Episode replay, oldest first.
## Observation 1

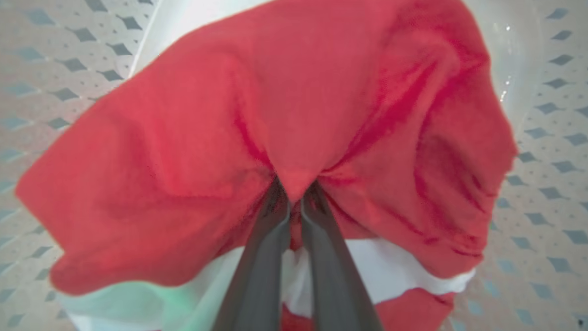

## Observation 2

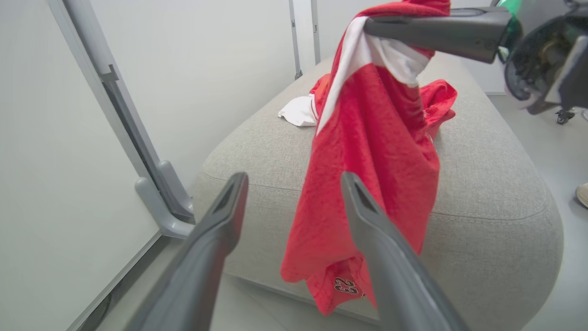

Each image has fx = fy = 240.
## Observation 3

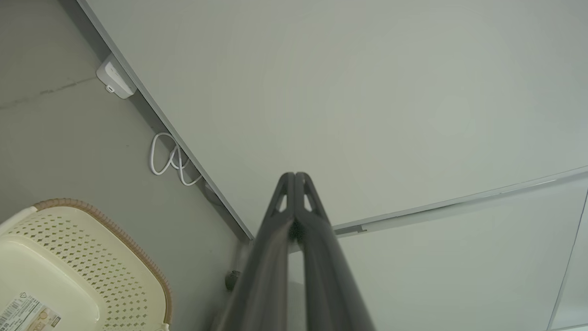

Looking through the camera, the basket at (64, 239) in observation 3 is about 39.1 centimeters away.
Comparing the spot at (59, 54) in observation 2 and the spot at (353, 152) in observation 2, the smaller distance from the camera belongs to the spot at (353, 152) in observation 2.
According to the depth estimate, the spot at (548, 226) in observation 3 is 81.6 centimeters from the camera.
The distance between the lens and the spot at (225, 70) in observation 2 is 85.4 centimeters.
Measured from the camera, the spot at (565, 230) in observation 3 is 82.1 centimeters away.
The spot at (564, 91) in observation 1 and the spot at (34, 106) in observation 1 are 21.6 centimeters apart.
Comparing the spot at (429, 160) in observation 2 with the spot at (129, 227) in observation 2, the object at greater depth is the spot at (129, 227) in observation 2.
